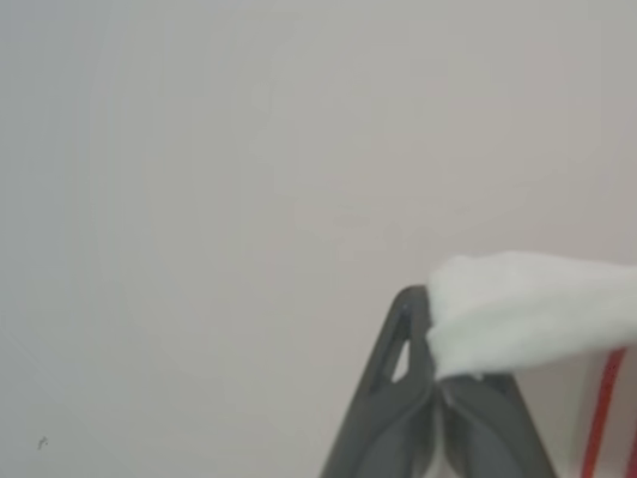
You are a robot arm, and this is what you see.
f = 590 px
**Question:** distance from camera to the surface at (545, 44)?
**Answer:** Maybe 250mm.

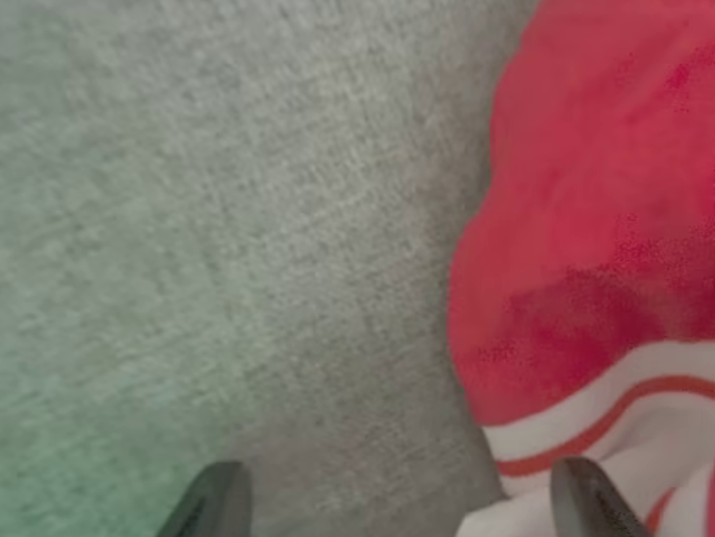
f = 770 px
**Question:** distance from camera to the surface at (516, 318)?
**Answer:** Maybe 111mm.

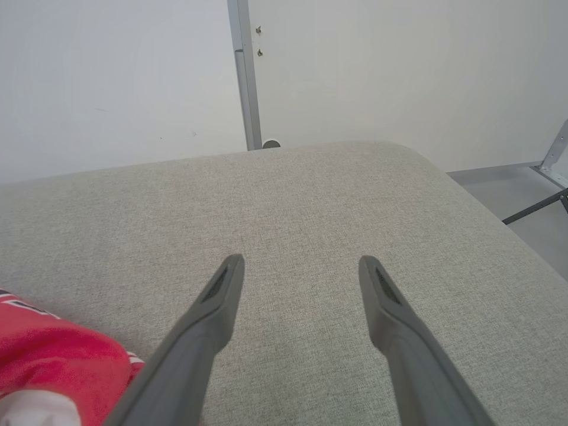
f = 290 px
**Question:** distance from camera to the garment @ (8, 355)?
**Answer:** Maybe 125mm.

